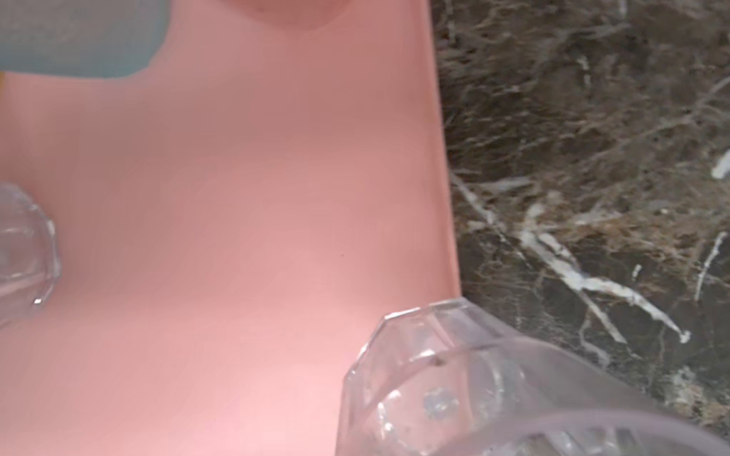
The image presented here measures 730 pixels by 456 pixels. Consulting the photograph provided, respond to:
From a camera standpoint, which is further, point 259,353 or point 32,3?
point 259,353

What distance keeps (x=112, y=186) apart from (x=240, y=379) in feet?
0.357

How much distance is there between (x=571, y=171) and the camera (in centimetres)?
21.1

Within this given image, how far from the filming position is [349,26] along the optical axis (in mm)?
212

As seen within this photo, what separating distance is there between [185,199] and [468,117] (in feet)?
0.436

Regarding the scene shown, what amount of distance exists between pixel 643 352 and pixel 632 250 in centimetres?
4.2

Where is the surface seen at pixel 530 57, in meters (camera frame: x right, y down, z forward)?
(0.066, -0.063, 0.209)

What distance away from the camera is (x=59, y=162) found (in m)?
0.232

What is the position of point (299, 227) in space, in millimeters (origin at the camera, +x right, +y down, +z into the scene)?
(-31, 1, 222)

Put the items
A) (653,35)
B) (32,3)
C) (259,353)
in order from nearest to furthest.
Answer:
1. (32,3)
2. (653,35)
3. (259,353)

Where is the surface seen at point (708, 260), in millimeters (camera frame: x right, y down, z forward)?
(140, 14, 208)

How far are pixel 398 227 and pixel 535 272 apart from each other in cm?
6.2

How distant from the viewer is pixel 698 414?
214mm

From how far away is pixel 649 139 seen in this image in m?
0.207

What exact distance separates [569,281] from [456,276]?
0.168 feet

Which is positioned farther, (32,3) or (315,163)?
(315,163)

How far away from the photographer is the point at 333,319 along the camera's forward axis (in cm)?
22.4

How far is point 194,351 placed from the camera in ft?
0.765

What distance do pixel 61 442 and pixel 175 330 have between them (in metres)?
0.099

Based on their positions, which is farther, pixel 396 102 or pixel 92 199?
pixel 92 199

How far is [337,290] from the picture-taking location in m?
0.223

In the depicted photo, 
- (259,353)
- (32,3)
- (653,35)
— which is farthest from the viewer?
(259,353)

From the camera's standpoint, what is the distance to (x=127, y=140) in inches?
8.95
